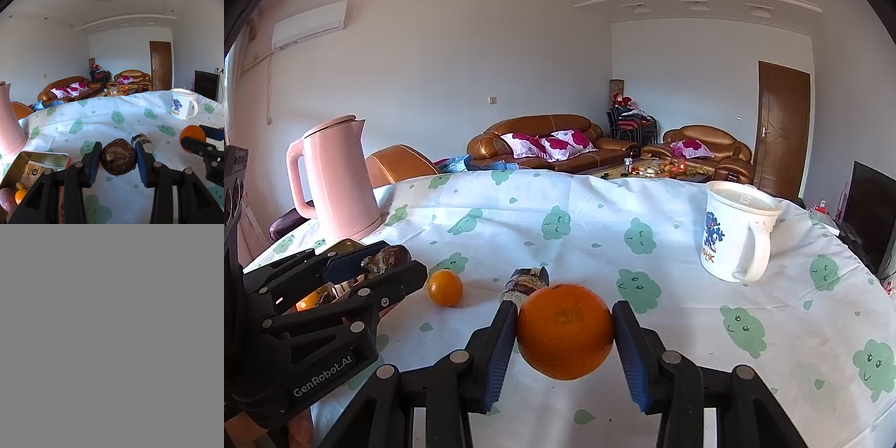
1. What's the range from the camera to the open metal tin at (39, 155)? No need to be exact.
It's about 17 centimeters away.
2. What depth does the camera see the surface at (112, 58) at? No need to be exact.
398 centimeters.
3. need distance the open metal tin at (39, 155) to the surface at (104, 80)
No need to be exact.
That's roughly 392 centimeters.
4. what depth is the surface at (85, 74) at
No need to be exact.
The depth is 406 centimeters.
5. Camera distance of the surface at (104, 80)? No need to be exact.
Maybe 387 centimeters.
